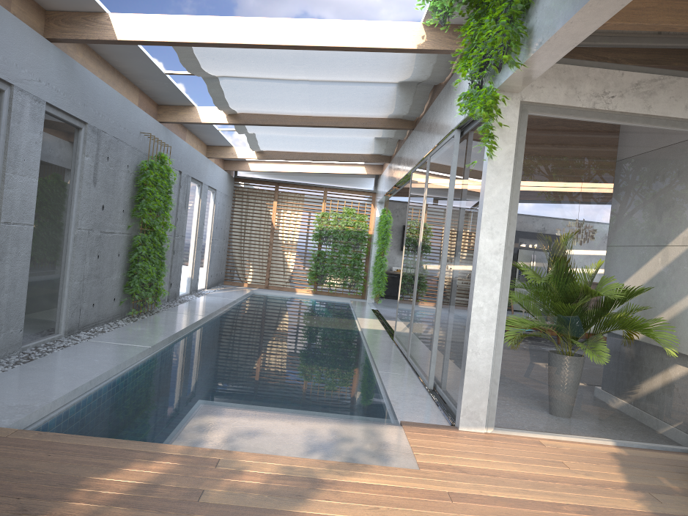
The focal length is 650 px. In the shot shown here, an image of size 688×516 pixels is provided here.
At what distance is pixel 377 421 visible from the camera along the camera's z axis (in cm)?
552

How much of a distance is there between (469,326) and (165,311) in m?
6.98

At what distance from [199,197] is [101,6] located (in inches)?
319

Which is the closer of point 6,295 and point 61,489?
point 61,489

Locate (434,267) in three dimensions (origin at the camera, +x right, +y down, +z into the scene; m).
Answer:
(1.01, 0.10, 7.22)

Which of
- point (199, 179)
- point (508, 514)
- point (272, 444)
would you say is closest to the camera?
point (508, 514)

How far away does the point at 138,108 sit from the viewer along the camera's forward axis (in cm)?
920

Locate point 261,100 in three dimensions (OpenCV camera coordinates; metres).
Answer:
(-1.20, -2.29, 9.44)

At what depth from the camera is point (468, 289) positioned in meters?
5.80

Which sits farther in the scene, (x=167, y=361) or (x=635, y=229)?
(x=167, y=361)

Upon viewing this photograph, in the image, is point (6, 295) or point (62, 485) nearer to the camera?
point (62, 485)

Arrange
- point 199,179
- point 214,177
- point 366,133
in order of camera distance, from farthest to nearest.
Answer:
1. point 214,177
2. point 199,179
3. point 366,133

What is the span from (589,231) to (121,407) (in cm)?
397

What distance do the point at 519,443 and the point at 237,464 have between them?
89.5 inches

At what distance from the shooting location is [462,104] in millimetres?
5177

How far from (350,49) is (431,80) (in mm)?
1844

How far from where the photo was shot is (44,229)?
22.2 ft

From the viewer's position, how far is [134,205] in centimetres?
922

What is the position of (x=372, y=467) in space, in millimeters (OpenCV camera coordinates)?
(178, 1306, 4049)

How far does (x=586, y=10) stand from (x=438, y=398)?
400 centimetres

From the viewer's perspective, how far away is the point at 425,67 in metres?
7.44

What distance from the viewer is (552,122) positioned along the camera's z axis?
5.22 m

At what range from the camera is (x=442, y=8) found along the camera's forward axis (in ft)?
17.3
